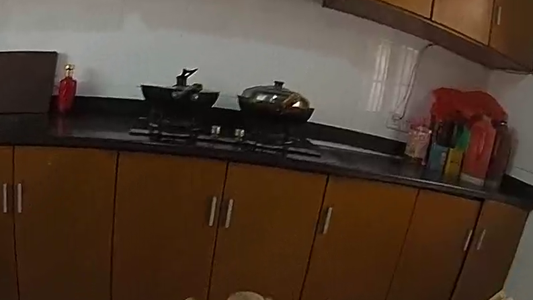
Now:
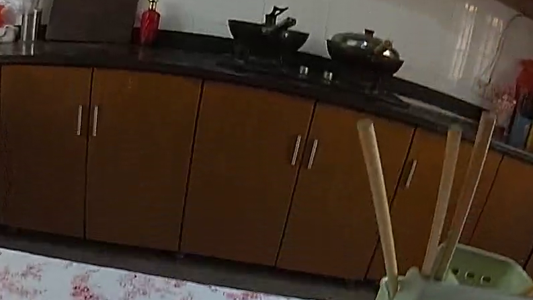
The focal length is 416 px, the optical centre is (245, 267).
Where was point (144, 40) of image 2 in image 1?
[62, 109]
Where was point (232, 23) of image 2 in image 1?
[144, 88]
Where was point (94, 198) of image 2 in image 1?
[25, 272]
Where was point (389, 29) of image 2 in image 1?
[301, 75]
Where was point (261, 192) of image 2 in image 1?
[183, 254]
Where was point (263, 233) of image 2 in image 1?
[189, 292]
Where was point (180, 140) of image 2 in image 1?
[101, 212]
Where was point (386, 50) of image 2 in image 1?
[296, 101]
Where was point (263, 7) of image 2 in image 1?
[174, 67]
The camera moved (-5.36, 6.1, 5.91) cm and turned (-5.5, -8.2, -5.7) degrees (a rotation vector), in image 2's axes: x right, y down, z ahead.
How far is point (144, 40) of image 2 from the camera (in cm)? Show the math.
Match in image 1: (62, 109)
Lens distortion: too large to triangulate
Depth: about 154.1 cm
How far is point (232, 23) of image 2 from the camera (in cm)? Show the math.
Match in image 1: (144, 88)
Lens distortion: too large to triangulate
Depth: about 132.2 cm
